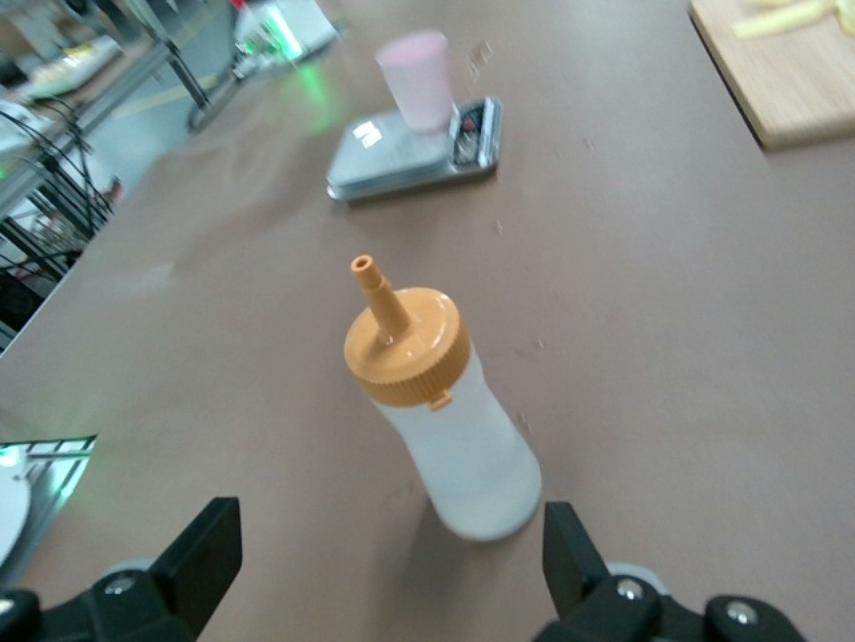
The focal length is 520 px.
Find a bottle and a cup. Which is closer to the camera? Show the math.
Bottle: pixel (410, 355), depth ~ 20.7 cm
Cup: pixel (414, 60), depth ~ 52.2 cm
Depths: 20.7 < 52.2
Answer: bottle
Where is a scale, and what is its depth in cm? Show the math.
Pixel: (381, 159)
Edge pixels: (332, 163), (500, 132)
Size in the image = sqrt((500 - 332)**2 + (163 - 132)**2) = 171 px
Real size ~ 20.0 cm
Distance from the camera = focal length * real size / size in the image = 520 * 20.0 / 171 = 60.8 cm
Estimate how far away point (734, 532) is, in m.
0.27
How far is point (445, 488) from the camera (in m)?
0.27
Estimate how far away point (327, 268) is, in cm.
54.5
